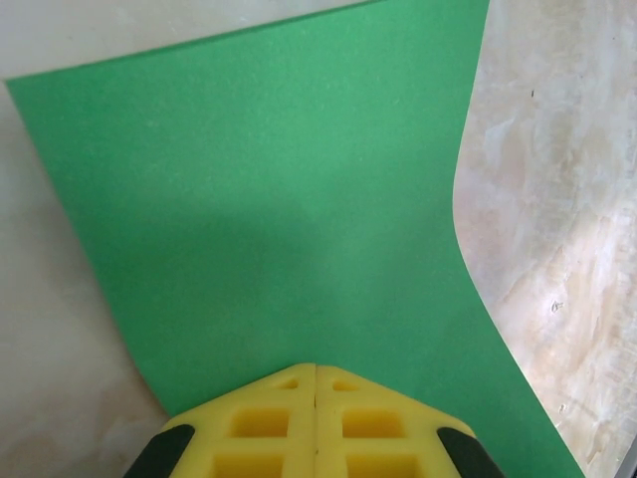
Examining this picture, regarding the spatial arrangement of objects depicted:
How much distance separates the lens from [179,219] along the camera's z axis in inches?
2.78

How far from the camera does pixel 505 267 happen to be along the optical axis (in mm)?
152

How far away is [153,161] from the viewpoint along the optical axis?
6.6cm

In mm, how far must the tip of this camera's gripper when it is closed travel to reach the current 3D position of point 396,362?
31

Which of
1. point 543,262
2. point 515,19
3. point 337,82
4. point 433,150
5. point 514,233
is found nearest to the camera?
point 337,82

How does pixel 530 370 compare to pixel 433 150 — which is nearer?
pixel 433 150

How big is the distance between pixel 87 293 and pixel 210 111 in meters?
0.038

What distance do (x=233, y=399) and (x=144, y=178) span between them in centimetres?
4.3

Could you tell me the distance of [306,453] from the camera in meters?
0.057

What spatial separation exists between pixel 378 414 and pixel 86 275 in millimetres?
56

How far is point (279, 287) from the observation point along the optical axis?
0.282ft

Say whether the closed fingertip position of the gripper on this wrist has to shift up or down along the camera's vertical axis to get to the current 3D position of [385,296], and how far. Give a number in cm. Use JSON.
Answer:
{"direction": "up", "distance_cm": 2.0}

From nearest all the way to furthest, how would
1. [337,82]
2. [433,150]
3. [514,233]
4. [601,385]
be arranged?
[337,82]
[433,150]
[514,233]
[601,385]

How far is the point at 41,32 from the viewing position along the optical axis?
2.16 inches

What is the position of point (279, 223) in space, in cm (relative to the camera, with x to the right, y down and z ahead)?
(-0.7, -0.4, 8.3)

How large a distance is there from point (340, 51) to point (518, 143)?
0.092 meters

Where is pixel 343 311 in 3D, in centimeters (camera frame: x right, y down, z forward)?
(0.8, 1.7, 9.9)

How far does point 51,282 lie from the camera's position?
2.36 inches

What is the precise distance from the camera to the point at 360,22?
8.9 cm

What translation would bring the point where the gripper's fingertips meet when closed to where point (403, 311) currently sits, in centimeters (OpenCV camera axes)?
(2.5, -1.5, 1.9)

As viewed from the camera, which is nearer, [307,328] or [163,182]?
[163,182]

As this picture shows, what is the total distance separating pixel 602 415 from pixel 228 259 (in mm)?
323

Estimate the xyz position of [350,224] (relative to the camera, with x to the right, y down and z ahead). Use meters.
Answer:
(0.009, -0.004, 0.096)

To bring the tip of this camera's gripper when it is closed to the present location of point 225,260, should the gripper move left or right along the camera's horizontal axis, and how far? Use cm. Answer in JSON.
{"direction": "left", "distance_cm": 1.8}

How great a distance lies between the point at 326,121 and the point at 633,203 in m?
0.266

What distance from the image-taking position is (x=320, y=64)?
0.084m

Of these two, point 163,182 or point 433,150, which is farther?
point 433,150
